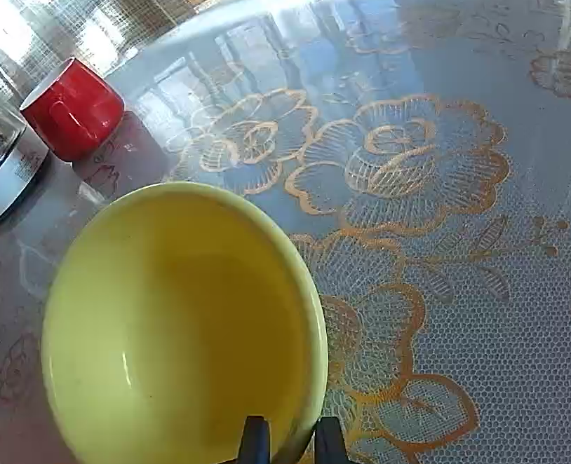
1. please estimate depth for the spot at pixel x=222, y=356
Round it. Don't use digits.
Fifteen centimetres
2. please estimate depth for the yellow bowl at x=175, y=343
Round it. Don't use digits.
Sixteen centimetres
3. please estimate depth for the spot at pixel x=316, y=155
Round it. Don't use digits.
Twenty-four centimetres
4. please estimate depth for the spot at pixel x=2, y=445
Round it. Don't use digits.
Twenty-two centimetres
5. please estimate depth for the spot at pixel x=424, y=448
Round it. Don't use digits.
Twelve centimetres
6. please estimate depth for the spot at pixel x=38, y=252
Round it. Don't use digits.
Thirty-four centimetres
7. Taking the spot at pixel x=334, y=427 as the closer one, how much farther is the spot at pixel x=452, y=127? Round it. Don't use digits.
Eleven centimetres
8. I'm wondering how far the spot at pixel x=424, y=448 is from the yellow bowl at x=175, y=343. Round it. Don't use digits.
Ten centimetres
